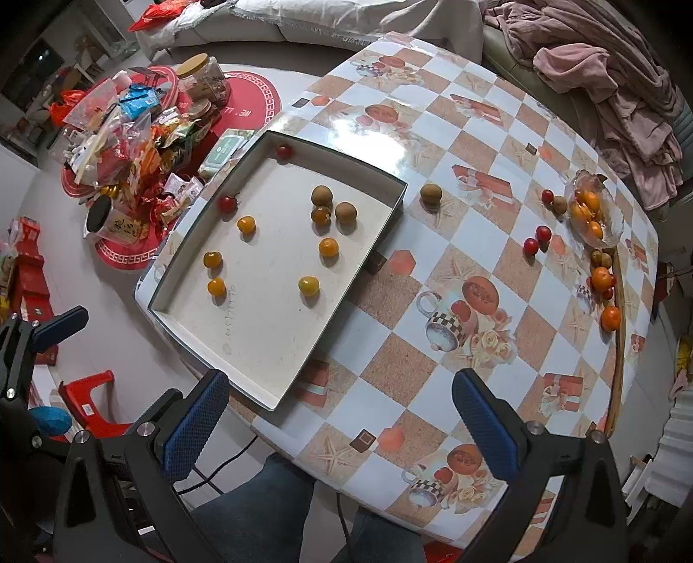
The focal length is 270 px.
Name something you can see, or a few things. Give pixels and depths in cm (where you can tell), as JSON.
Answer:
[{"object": "red stool", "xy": [81, 396]}, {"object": "clear bag", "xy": [594, 212]}, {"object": "low red round table", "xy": [256, 93], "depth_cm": 61.2}, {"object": "shallow white tray", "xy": [390, 204]}]

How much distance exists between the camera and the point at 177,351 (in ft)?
1.003

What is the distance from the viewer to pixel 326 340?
0.969 feet

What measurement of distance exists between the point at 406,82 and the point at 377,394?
0.495 m

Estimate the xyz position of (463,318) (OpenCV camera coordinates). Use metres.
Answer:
(0.143, 0.027, 0.286)

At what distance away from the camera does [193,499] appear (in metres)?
0.790

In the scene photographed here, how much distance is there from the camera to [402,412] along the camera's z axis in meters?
0.275

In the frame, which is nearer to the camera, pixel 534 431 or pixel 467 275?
pixel 534 431

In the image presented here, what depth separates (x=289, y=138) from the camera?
1.004 ft

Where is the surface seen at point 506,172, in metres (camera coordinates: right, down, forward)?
(0.246, -0.183, 0.308)

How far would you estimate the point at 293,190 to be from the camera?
32.3 centimetres

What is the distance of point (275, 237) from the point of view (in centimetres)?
31.2

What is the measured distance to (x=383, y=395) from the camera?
0.920ft

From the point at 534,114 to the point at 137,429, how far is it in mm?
642

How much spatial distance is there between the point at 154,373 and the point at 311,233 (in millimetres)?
1011

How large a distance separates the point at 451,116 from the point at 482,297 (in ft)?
0.961

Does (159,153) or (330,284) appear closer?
(330,284)

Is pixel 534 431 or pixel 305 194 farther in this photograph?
pixel 305 194
